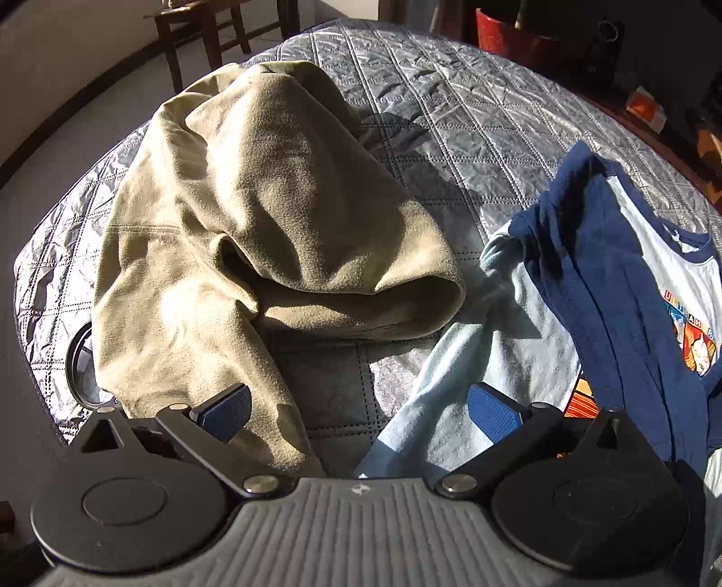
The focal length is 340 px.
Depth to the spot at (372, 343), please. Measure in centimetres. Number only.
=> 19.1
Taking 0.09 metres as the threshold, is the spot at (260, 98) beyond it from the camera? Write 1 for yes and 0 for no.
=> 1
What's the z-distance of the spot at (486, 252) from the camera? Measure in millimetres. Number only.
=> 206
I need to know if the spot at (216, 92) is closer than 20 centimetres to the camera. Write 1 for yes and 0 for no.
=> 0
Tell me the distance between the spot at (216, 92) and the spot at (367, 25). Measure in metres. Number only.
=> 0.329
